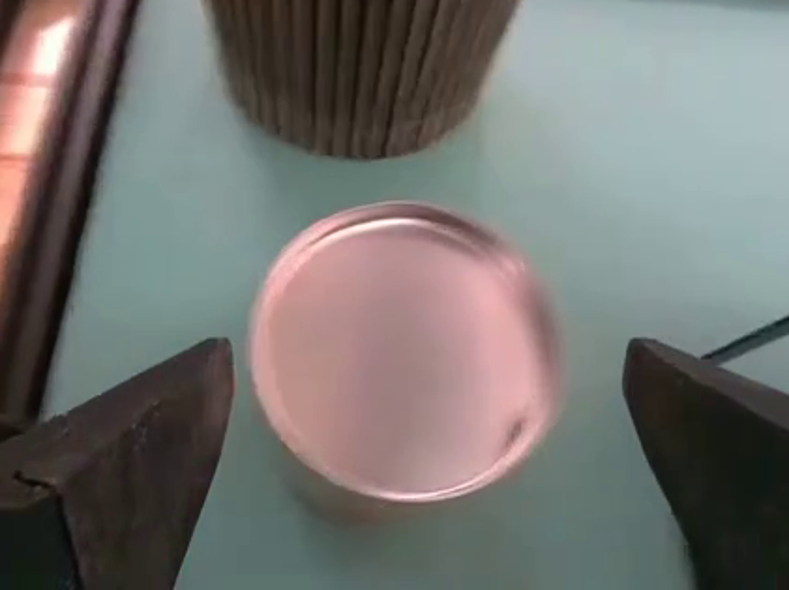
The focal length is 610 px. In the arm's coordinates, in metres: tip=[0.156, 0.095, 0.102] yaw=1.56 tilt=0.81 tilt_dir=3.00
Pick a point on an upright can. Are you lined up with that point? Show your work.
Upright can: at (400, 351)
Going straight down, the gripper lands at: (408, 394)
Gap right in the image ≈ -0.002 m
Gap up in the image ≈ 0.010 m
Image right, in the arm's axes = (cos(yaw), sin(yaw)) = (cos(1.56), sin(1.56)) = (0.011, 1.000)
Image up, in the arm's axes = (-sin(yaw), cos(yaw)) = (-1.000, 0.011)
Move = gap right × image right + gap up × image up = -0.002 × (0.011, 1.000) + 0.010 × (-1.000, 0.011) = (-0.010, -0.002) m
Target = tip + move = (0.156, 0.095) + (-0.010, -0.002) = (0.146, 0.093) m
Distance to move = √((-0.010)² + (-0.002)²) = 0.010 m
Lined up (within 0.02 m)? 0.010 < 0.02, so yes
